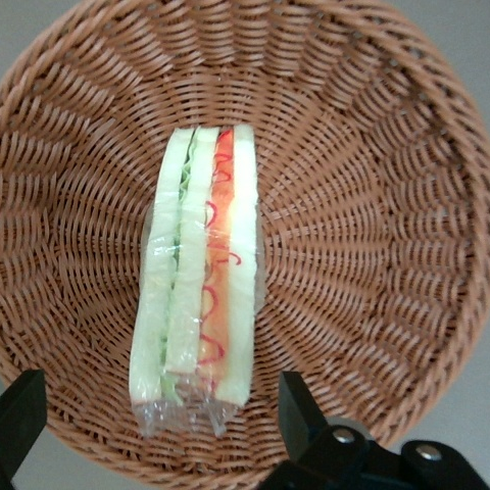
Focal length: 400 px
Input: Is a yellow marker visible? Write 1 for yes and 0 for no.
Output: 0
